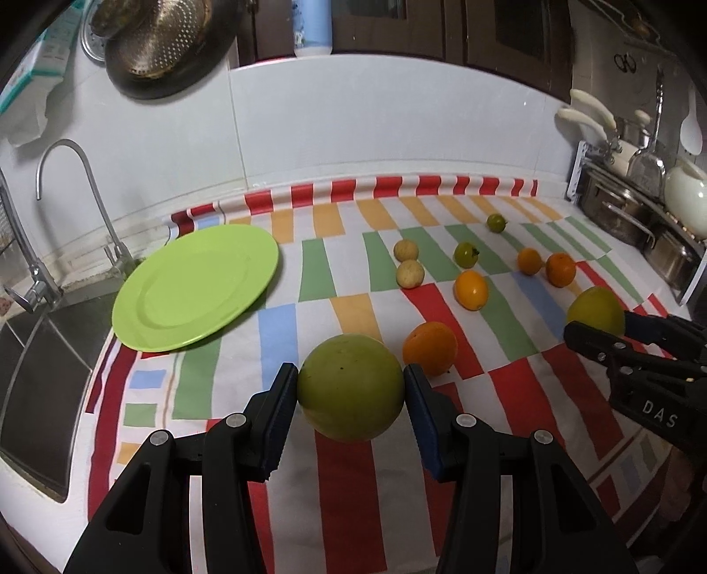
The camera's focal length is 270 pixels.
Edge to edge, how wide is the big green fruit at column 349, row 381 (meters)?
0.043 metres

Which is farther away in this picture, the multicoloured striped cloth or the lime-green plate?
the lime-green plate

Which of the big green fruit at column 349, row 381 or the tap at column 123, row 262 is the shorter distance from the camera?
the big green fruit

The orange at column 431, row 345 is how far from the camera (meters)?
0.175 metres

